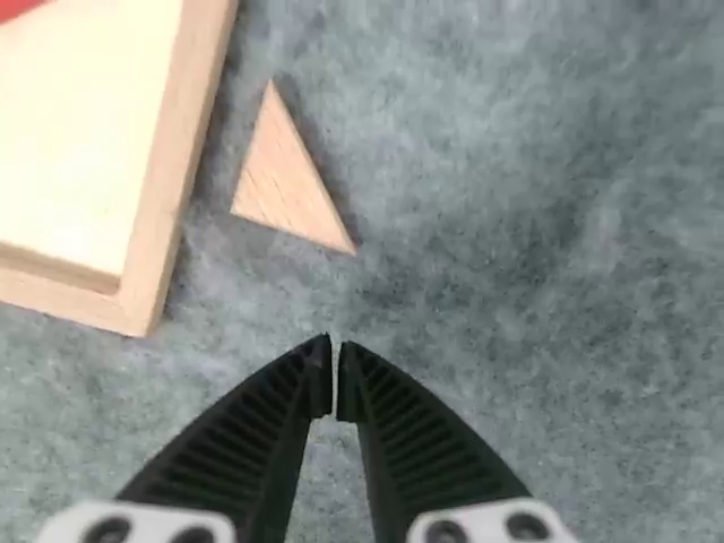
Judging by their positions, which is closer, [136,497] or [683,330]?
[136,497]

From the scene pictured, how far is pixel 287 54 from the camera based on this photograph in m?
0.131

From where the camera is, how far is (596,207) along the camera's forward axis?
139 mm

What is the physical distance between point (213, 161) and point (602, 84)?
4.10 inches

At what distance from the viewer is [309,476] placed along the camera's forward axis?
15.0 cm

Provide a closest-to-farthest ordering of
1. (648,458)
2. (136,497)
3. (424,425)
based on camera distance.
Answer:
(136,497) → (424,425) → (648,458)

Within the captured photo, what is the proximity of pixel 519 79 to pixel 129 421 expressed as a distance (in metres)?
0.143

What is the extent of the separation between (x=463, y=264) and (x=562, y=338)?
36mm

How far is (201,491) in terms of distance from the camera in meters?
0.080

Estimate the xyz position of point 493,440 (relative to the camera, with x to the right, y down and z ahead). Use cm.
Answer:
(3.5, 4.9, 15.0)

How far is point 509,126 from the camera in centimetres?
13.5

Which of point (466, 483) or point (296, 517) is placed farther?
point (296, 517)

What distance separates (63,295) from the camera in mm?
130

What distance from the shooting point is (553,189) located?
0.138 meters

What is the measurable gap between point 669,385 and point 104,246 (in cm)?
16.1

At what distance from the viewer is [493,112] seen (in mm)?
135

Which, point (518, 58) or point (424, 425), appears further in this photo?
point (518, 58)

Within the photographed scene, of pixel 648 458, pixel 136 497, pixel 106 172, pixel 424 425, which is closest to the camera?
pixel 136 497

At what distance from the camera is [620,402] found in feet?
0.487

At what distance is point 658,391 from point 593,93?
0.086m

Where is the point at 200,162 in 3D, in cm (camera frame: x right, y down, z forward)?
(-4.5, -2.9, 13.5)

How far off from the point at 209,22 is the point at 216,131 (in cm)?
2.6

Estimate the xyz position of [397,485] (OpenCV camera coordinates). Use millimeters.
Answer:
(4, 36, 85)
